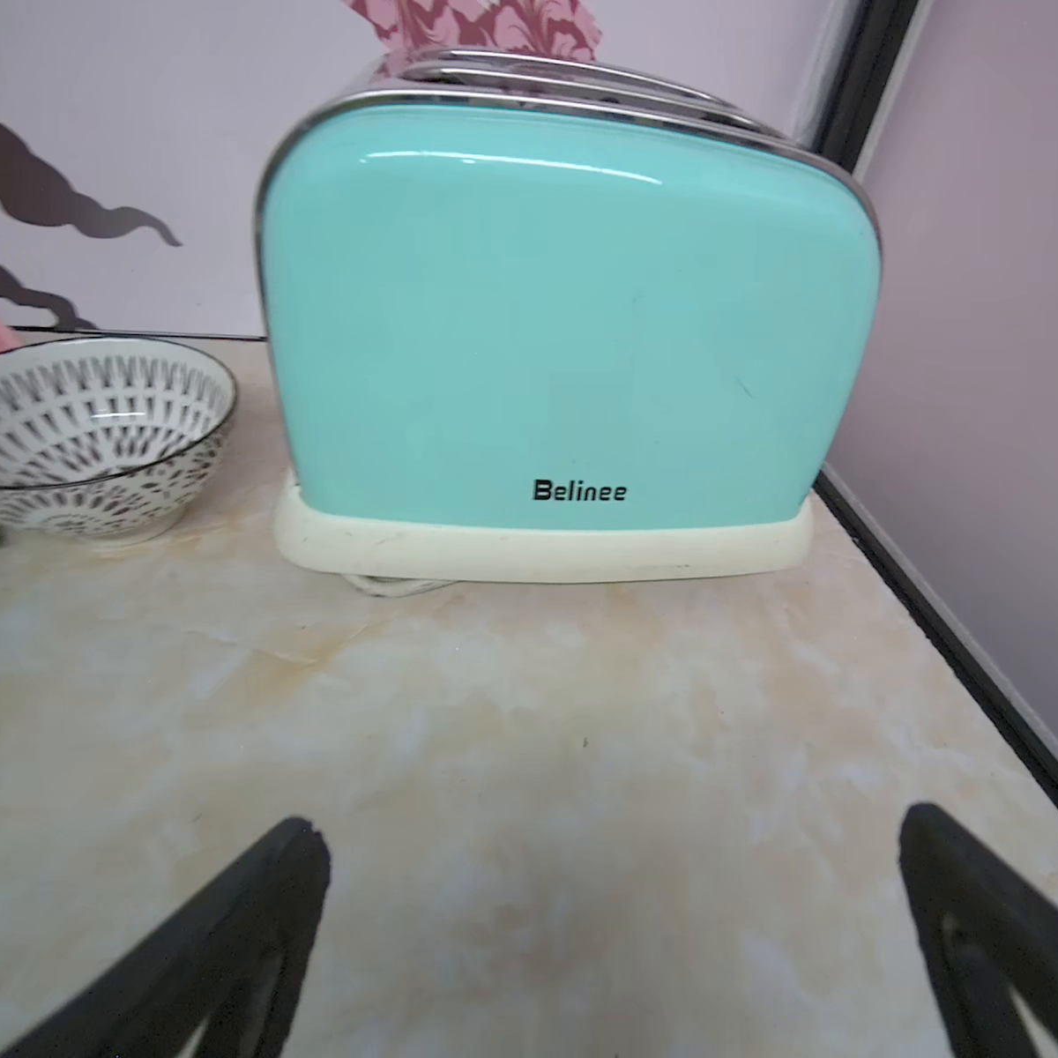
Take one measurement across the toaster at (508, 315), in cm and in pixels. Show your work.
True size ≈ 23.8 cm
Opposite edges: (264, 312), (871, 320)
Size in the image = √((871 - 264)² + (320 - 312)²) = 607 px
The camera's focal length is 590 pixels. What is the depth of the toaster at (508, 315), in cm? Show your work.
Depth = focal length × true size / size in the image = 590 × 23.8 / 607 = 23.1 cm
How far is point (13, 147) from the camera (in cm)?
37.6
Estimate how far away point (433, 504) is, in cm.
26.4
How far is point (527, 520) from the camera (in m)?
0.272
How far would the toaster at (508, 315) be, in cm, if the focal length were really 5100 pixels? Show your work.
Depth = focal length × true size / size in the image = 5100 × 23.8 / 607 = 200.0 cm
